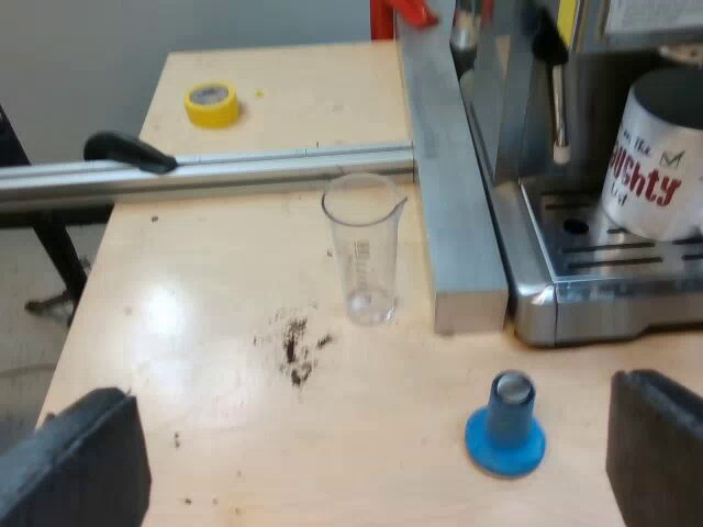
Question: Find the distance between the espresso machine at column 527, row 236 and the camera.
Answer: 49.3 cm

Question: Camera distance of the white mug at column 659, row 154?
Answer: 43.0 cm

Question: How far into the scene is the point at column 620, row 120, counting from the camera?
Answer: 49.5 cm

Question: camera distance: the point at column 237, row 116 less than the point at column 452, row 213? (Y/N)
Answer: N

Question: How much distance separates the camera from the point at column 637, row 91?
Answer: 43.9 cm

